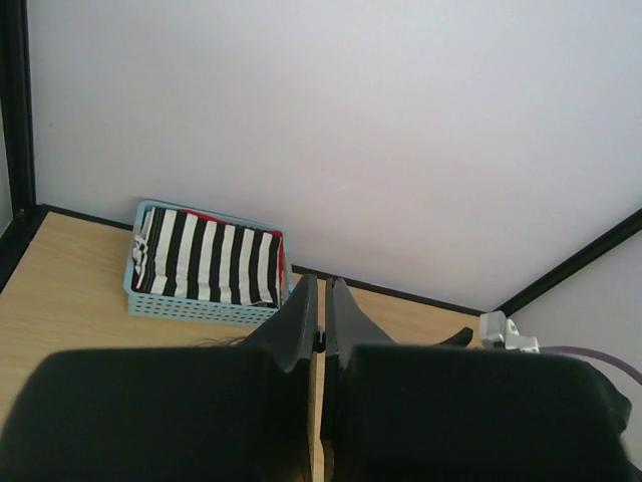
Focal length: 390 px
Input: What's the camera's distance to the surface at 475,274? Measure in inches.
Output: approximately 40.8 inches
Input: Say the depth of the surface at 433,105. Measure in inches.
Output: approximately 25.7 inches
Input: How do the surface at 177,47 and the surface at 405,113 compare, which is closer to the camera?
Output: the surface at 177,47
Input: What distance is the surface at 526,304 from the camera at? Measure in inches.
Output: approximately 43.4 inches
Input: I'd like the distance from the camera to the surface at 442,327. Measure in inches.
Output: approximately 40.0 inches
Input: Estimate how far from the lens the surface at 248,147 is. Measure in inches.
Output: approximately 27.1 inches
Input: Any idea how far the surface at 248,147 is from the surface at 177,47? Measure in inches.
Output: approximately 7.5 inches
